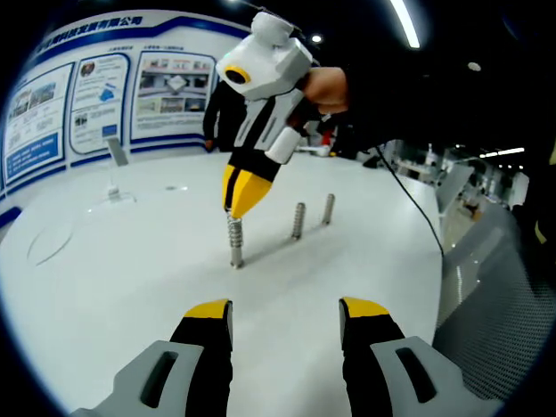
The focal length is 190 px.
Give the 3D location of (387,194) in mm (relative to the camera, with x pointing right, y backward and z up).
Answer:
(416, -636, 55)

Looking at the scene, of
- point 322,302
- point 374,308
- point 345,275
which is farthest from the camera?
point 345,275

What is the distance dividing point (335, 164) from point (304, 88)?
3.504 ft

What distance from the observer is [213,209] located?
0.360m

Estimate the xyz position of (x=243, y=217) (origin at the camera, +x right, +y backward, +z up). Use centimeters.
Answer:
(-6.3, -34.4, -1.7)

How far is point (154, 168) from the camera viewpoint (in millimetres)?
646

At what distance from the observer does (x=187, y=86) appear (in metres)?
1.625

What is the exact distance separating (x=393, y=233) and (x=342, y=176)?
1.631ft

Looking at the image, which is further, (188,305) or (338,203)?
(338,203)

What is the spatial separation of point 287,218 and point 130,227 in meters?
0.296

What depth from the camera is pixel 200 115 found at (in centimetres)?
192.0

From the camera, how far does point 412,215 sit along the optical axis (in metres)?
0.464

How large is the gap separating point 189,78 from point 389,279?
2.380m

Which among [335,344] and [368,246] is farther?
[368,246]

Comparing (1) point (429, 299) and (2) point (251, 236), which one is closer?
(1) point (429, 299)

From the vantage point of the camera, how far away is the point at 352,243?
11.72 inches

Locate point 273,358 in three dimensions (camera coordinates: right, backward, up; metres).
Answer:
(-0.004, -0.119, -0.122)

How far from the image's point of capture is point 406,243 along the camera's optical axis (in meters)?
0.308

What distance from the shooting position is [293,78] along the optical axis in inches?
5.33

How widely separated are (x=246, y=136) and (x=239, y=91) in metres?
0.052

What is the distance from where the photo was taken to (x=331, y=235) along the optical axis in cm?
31.6

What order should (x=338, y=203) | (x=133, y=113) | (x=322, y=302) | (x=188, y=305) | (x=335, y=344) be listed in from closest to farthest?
(x=335, y=344) < (x=188, y=305) < (x=322, y=302) < (x=338, y=203) < (x=133, y=113)

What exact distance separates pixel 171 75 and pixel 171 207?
2.030 metres
